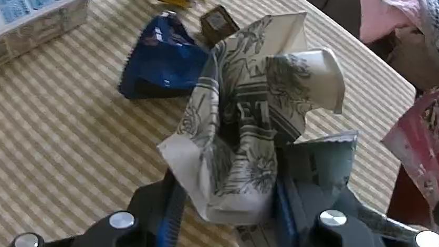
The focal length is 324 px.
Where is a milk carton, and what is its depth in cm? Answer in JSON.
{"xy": [27, 15], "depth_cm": 22.1}
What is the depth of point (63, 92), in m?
0.240
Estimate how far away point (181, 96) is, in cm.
25.7
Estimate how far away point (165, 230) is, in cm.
7.5
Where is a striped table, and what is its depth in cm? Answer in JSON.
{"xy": [21, 115], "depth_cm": 21.7}
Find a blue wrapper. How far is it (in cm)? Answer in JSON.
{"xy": [160, 63], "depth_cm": 24.9}
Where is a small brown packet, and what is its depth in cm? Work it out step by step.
Position in the image: (218, 22)
Endpoints: (201, 36), (231, 15)
Size in the image = sqrt((231 - 201)^2 + (36 - 15)^2) = 37 px
Physical size: about 3.0 cm
Depth = focal length * physical size / size in the image = 324 * 3.0 / 37 = 26.3 cm
